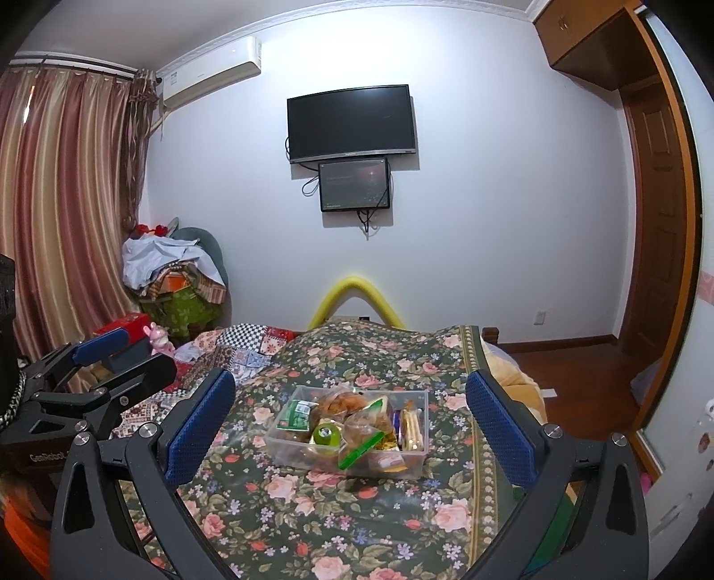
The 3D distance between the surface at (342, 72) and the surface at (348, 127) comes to 17.3 inches.
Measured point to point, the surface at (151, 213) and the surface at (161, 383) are 94.3 inches apart.
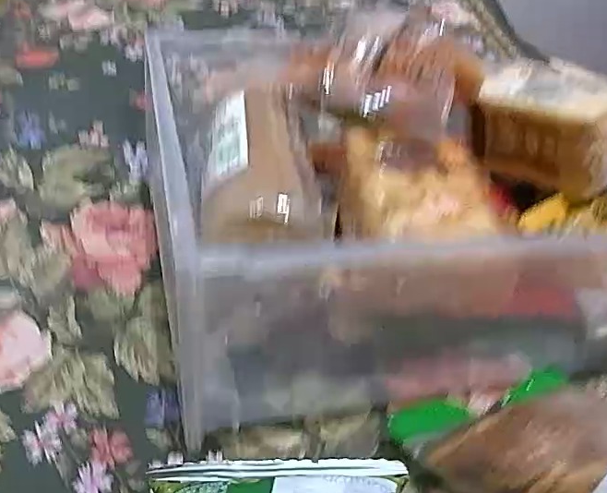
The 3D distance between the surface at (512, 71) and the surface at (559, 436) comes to 7.6 inches.
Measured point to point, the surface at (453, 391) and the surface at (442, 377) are 0.5 inches apart.
